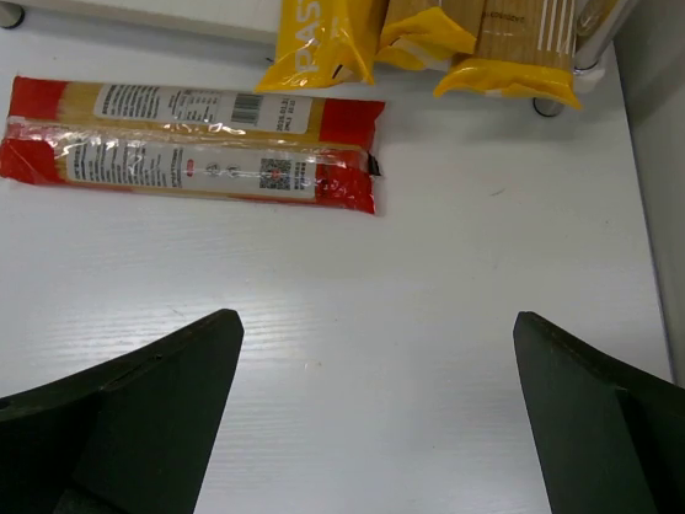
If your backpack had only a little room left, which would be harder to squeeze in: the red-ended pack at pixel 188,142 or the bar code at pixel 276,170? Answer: the red-ended pack
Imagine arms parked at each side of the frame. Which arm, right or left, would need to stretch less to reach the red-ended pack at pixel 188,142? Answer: left
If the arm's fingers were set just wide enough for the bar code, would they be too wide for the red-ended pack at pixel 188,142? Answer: no
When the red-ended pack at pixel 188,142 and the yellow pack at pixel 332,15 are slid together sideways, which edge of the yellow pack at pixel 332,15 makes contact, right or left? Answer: left
